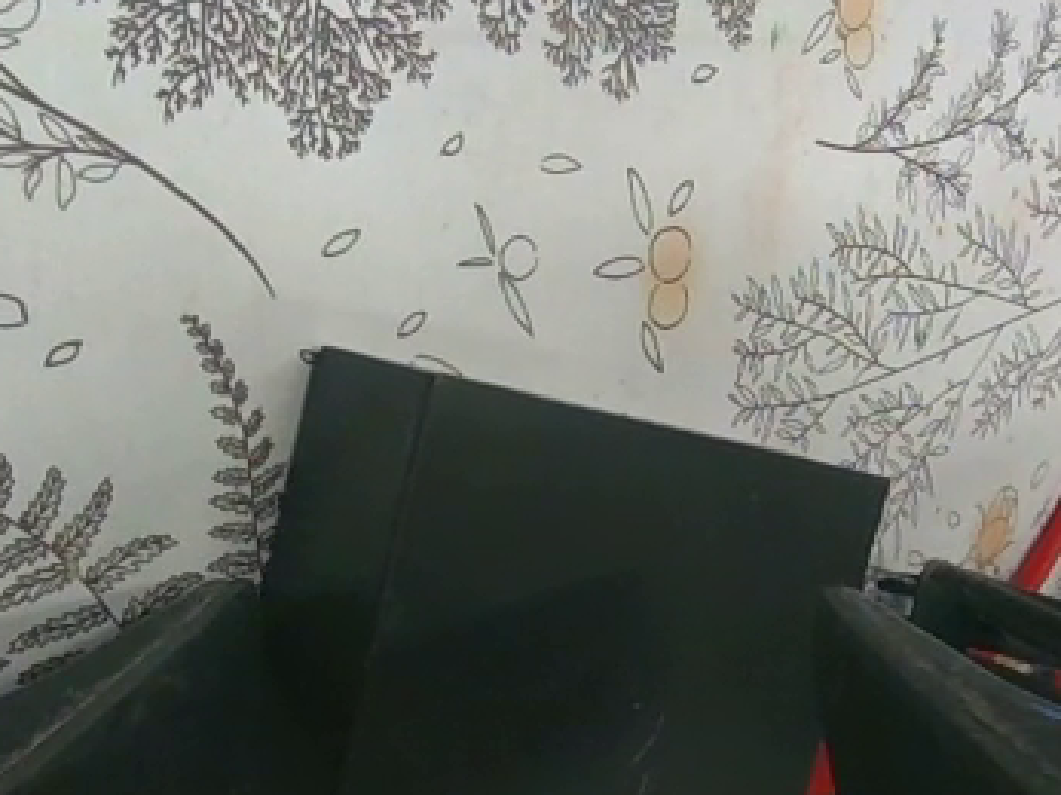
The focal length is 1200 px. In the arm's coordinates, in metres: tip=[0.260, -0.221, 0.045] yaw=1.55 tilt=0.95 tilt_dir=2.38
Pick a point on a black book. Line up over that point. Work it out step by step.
Black book: pixel (567, 765)
Spot straight below the gripper: (531, 611)
Gap right in the picture ≈ 0.006 m
Gap up in the picture ≈ -0.024 m
Picture right, in the arm's axes = (cos(yaw), sin(yaw)) = (cos(1.55), sin(1.55)) = (0.021, 1.000)
Picture up, in the arm's axes = (-sin(yaw), cos(yaw)) = (-1.000, 0.021)
Move = gap right × picture right + gap up × picture up = 0.006 × (0.021, 1.000) + (-0.024) × (-1.000, 0.021) = (0.024, 0.005) m
Goal = tip + move = (0.260, -0.221) + (0.024, 0.005) = (0.284, -0.216) m
Length of the move = √(0.024² + 0.005²) = 0.025 m
Lined up to begin with (within 0.02 m)? 0.025 ≥ 0.02, so no
